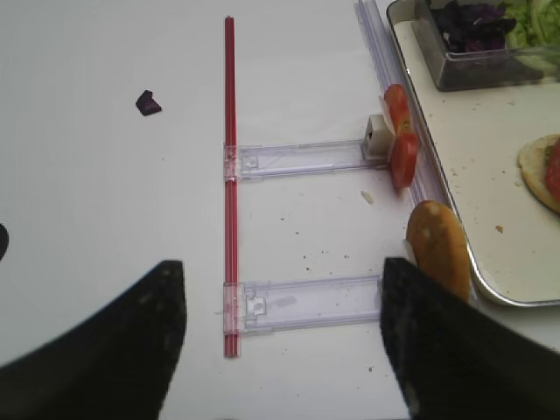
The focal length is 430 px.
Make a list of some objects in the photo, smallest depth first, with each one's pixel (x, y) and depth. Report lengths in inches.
bread bun: [436, 236], 10.8 in
red rod: [231, 341], 12.5 in
clear plastic rail: [250, 308], 13.1 in
red tomato slice: [405, 149], 13.5 in
red tomato slice: [395, 98], 14.5 in
white plastic block: [378, 141], 14.9 in
bread bun: [531, 159], 15.1 in
clear plastic rail: [242, 163], 16.1 in
beige tray: [478, 136], 16.2 in
clear plastic container: [449, 71], 16.8 in
dark purple leaf piece: [145, 104], 18.0 in
dark purple leaf piece: [476, 27], 18.4 in

